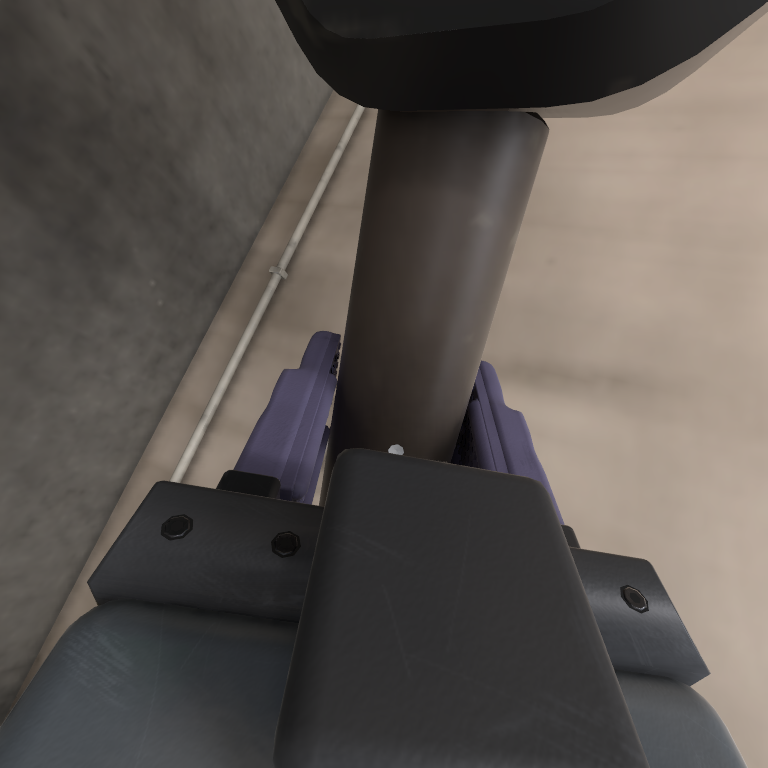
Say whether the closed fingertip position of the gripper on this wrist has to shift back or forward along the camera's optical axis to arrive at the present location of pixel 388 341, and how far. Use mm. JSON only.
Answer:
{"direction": "back", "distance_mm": 53}

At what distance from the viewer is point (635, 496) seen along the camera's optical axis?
0.747 m

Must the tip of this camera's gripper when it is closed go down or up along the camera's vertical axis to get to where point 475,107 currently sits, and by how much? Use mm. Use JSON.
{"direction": "up", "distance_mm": 49}

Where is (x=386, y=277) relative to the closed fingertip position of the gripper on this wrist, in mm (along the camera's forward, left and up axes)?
(-58, 5, 24)

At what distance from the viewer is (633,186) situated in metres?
0.964

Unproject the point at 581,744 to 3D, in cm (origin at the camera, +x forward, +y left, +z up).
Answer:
(3.3, -1.6, -3.0)

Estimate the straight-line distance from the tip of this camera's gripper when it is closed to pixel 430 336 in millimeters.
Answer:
57

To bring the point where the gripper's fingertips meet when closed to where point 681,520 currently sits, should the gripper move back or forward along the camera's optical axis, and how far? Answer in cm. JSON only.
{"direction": "forward", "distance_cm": 55.5}

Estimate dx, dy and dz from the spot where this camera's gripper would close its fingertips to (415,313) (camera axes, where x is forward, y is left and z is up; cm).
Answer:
(-5.8, -0.2, 1.5)

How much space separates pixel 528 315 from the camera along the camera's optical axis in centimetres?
93.4

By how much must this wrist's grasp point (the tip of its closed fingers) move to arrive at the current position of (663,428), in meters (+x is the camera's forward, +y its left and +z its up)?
(0.612, -0.540, -0.090)

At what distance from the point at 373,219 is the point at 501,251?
0.033 meters

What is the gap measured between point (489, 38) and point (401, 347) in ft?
0.206

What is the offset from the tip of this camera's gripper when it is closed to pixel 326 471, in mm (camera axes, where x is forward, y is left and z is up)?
(-21, 26, -34)

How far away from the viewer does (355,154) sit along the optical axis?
1311 mm

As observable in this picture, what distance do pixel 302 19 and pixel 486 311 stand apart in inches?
2.86

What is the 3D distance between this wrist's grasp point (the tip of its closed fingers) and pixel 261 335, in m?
1.084

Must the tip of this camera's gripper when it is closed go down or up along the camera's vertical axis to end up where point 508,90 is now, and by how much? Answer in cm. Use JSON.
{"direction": "up", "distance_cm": 4.8}

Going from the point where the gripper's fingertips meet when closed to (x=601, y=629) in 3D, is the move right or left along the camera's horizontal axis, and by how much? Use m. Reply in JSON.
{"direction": "right", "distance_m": 0.029}

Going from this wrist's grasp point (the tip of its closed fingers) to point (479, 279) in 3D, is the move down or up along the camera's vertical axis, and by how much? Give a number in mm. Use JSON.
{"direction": "up", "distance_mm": 23}
